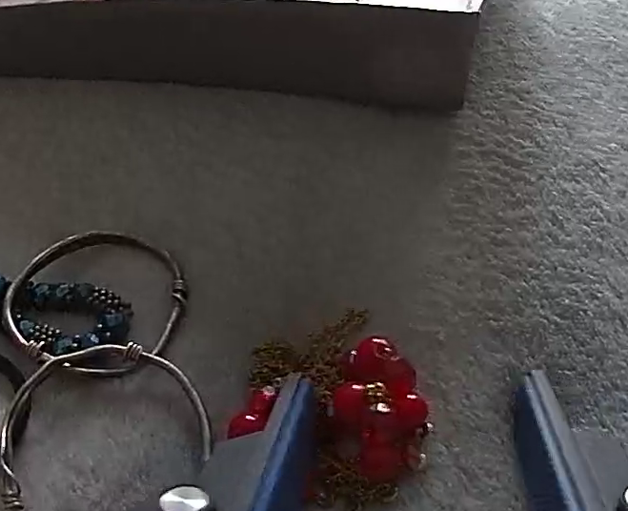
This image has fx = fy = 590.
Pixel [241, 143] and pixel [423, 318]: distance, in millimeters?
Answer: approx 85 mm
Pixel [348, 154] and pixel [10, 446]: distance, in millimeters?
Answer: approx 122 mm
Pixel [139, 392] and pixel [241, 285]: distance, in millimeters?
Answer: approx 37 mm
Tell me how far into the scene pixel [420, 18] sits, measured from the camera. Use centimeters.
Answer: It's roughly 15.9 cm from the lens.
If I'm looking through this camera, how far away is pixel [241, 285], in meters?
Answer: I'd say 0.146 m.
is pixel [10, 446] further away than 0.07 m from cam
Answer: Yes.
